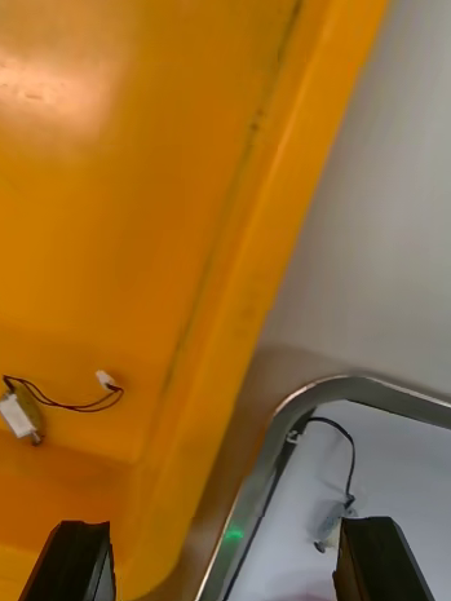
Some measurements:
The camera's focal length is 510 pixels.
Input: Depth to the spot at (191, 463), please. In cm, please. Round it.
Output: 18cm from the camera.
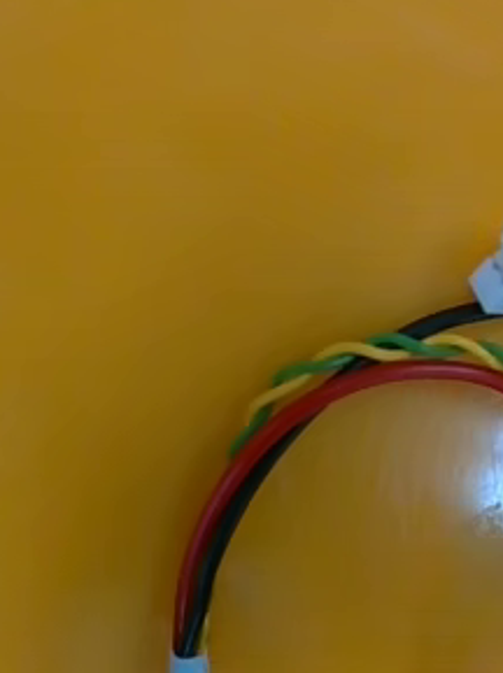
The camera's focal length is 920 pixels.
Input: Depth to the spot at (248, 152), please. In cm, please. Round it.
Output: 9cm from the camera.
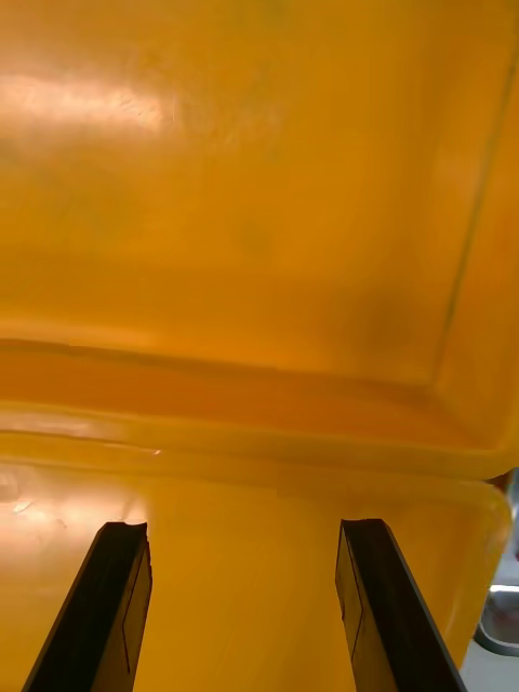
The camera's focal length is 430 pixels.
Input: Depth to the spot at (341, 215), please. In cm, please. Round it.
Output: 23cm from the camera.
